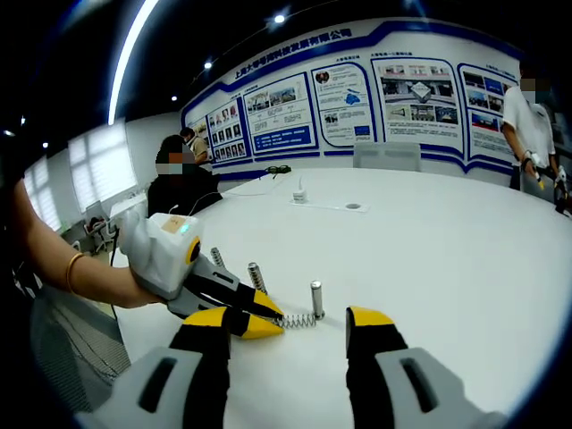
Estimate the camera's range to the white power strip at (325, 206). Answer in feet. Answer in a sentence. -> From where the picture was taken, the white power strip at (325, 206) is about 1.8 feet away.
Depth of the bare metal pin at (317, 298) from the viewer? Answer in feet. Answer in a sentence. -> The scene depth at the bare metal pin at (317, 298) is 0.6 feet.
Next, the distance between the bare metal pin at (317, 298) and the white power strip at (325, 206). Answer in feet. Reply in plain English. -> Straight-line distance, the bare metal pin at (317, 298) to the white power strip at (325, 206): 1.2 feet.
Distance from camera: which is greater, the spring at (300, 320) or the spot at pixel (305, 110)? Answer in a sentence. -> Of the spring at (300, 320) and the spot at pixel (305, 110), the more distant from the viewpoint is the spot at pixel (305, 110).
Which is the more distant of the spot at pixel (231, 201) and the spot at pixel (401, 83)? Answer in a sentence. -> Given the spot at pixel (231, 201) and the spot at pixel (401, 83), the farther one from the lens is the spot at pixel (401, 83).
i need the depth for the spot at pixel (262, 111)
Answer in feet. Answer in a sentence. -> Measured from the camera, the spot at pixel (262, 111) is 8.1 feet away.
